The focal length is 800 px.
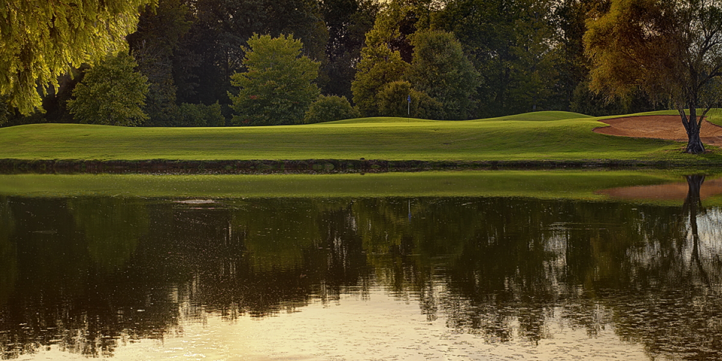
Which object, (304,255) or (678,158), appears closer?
(304,255)

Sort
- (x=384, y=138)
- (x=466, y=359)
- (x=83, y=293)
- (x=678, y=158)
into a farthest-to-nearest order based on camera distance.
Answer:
(x=384, y=138)
(x=678, y=158)
(x=83, y=293)
(x=466, y=359)

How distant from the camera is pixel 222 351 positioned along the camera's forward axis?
8.04 metres

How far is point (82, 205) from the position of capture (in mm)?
22062

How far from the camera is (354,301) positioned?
33.6 feet

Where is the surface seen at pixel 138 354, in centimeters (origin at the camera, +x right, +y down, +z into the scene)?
(-221, 173, 801)

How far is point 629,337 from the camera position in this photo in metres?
8.25

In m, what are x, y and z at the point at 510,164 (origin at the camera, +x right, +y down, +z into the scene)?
(6.66, -0.70, 35.48)

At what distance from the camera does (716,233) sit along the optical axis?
15.6m

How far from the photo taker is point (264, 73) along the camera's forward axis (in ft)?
231

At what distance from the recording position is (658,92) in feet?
125

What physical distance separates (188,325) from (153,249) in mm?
5810

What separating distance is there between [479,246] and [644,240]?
3199 millimetres

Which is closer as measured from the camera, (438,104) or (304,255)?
(304,255)

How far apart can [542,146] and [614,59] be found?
5.61m

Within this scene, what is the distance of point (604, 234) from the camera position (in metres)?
15.6

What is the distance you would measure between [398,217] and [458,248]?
14.9 ft

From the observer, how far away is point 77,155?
1583 inches

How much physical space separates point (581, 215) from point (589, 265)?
6.33 m

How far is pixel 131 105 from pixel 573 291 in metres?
58.5

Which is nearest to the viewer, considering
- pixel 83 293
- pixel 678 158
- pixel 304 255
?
pixel 83 293

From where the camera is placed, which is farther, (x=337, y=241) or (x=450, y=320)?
(x=337, y=241)

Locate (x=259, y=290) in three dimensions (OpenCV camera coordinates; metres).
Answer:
(-1.39, 1.51, 11.02)
